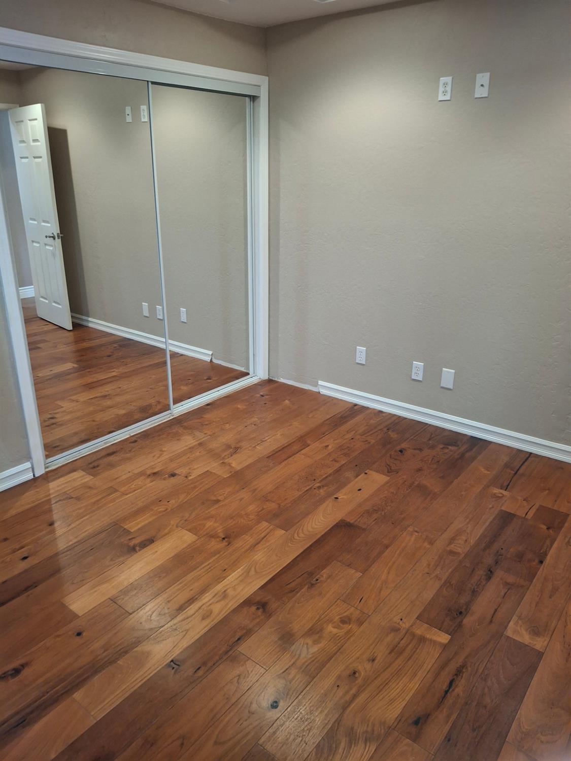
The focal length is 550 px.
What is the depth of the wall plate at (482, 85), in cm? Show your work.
Edges: (483, 73), (481, 98)
True size ≈ 13.2 cm
Size in pixels = √((483 − 481)² + (98 − 73)²) = 25 px
Depth = focal length × true size / size in pixels = 550 × 13.2 / 25 = 290.4 cm
